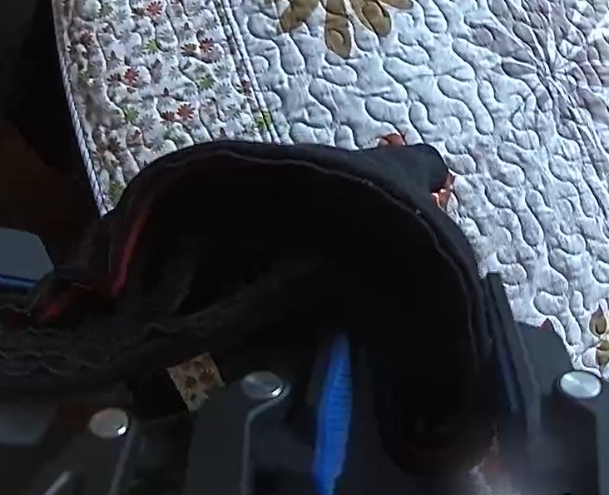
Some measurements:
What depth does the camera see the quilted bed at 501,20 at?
I'd estimate 413 millimetres.
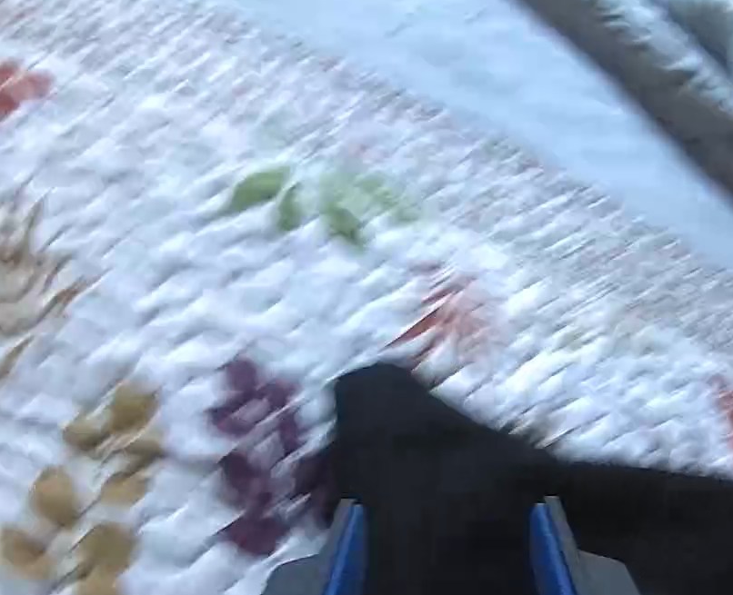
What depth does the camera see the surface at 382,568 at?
I'd estimate 187 millimetres.
